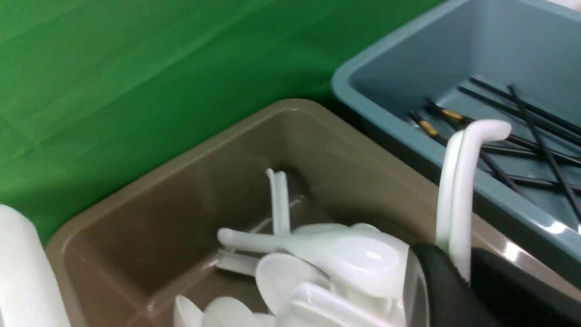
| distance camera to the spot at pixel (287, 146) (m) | 0.339 |
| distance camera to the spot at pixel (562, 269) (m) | 0.241 |
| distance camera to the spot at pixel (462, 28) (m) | 0.418 |
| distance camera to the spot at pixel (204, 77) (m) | 0.286 |
